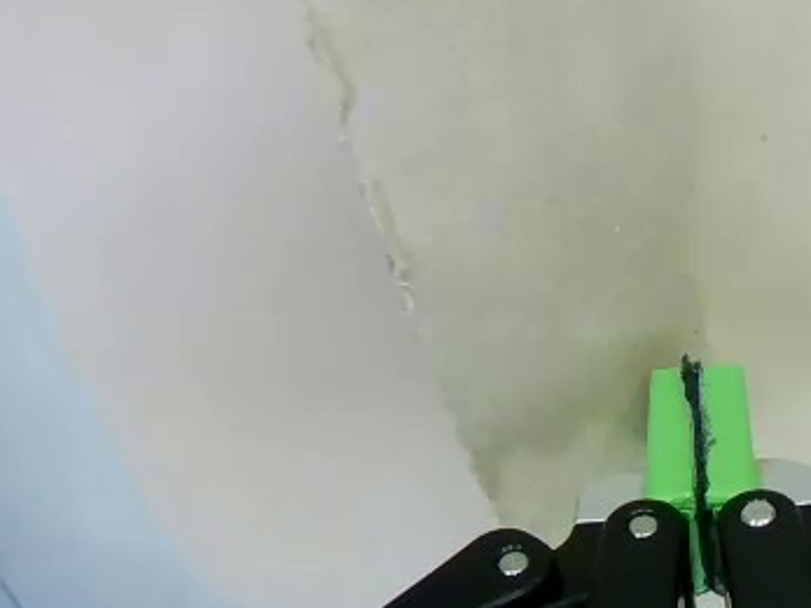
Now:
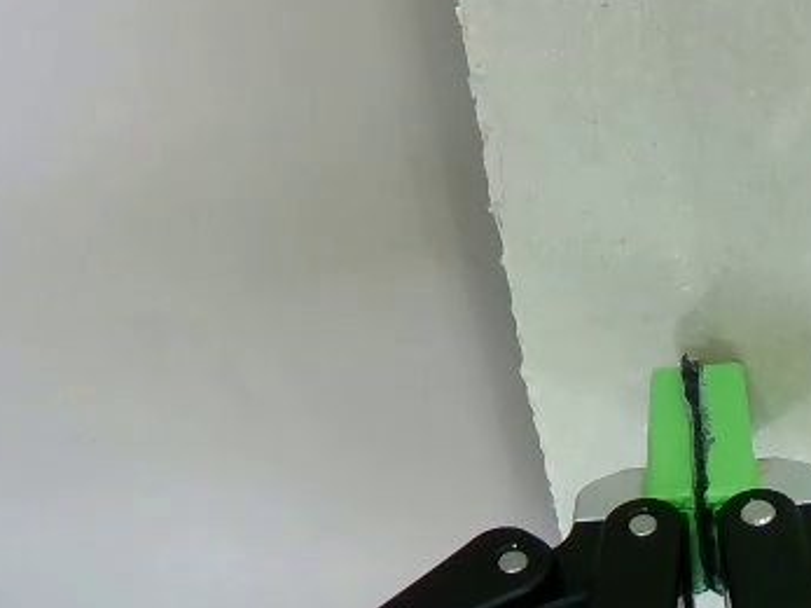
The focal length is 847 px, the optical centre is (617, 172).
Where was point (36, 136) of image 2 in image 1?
[260, 89]
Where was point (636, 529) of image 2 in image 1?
on the gripper
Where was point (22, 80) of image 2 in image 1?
[251, 51]
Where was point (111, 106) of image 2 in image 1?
[310, 62]
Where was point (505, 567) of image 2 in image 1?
on the gripper
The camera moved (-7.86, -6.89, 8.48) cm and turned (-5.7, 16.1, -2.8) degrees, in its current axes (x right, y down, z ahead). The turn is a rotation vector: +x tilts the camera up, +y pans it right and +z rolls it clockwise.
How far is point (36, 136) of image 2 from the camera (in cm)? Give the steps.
Match in image 1: (260, 89)
Lens distortion: too large to triangulate
Estimated depth ≈ 20.6 cm
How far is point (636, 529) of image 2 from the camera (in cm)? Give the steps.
Match in image 1: it moves with the camera, so can't triangulate
Estimated depth ≈ 10.2 cm
